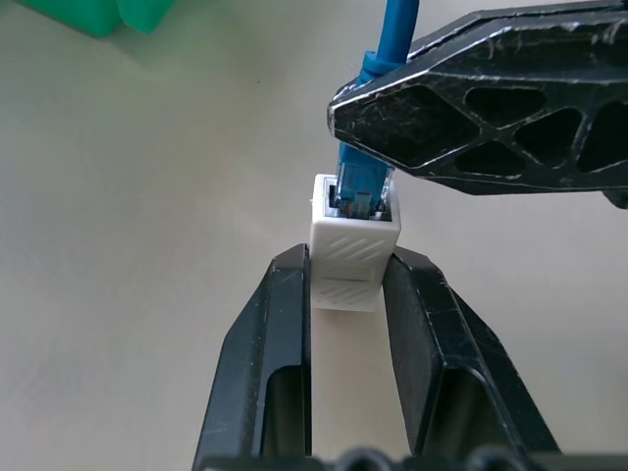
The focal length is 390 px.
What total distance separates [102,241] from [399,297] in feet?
0.272

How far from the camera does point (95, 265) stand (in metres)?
0.105

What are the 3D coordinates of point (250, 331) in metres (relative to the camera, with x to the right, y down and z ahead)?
(-0.011, 0.016, 0.067)

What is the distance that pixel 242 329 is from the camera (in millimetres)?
68

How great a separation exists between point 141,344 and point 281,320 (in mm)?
52

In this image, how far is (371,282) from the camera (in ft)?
0.317

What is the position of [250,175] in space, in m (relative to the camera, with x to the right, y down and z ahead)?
(-0.020, -0.021, 0.126)

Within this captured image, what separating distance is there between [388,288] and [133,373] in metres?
0.067

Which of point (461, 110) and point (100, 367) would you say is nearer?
point (461, 110)

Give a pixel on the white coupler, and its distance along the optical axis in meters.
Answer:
[352, 253], 0.091 meters

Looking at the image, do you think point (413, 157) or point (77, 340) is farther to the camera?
point (77, 340)

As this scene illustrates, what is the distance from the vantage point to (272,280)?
3.12 inches

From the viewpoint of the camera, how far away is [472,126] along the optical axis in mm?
61

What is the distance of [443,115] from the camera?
0.204 feet

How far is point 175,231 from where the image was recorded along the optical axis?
0.114m

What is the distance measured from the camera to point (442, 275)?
79 mm

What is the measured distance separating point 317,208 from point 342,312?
0.116 feet
